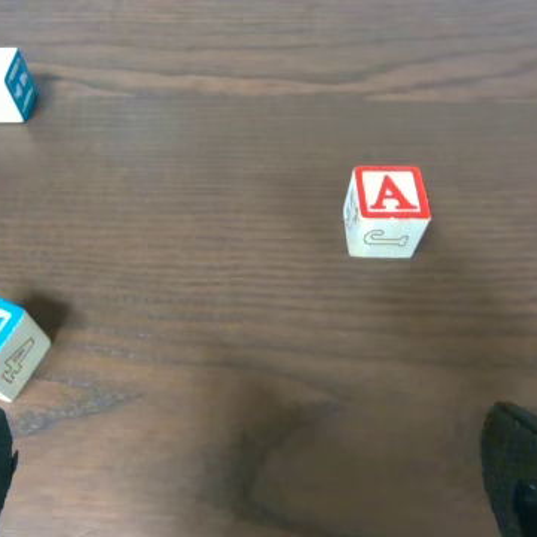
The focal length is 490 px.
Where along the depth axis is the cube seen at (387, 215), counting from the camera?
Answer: approximately 20.2 cm
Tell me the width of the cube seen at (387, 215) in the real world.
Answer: approximately 3.8 cm
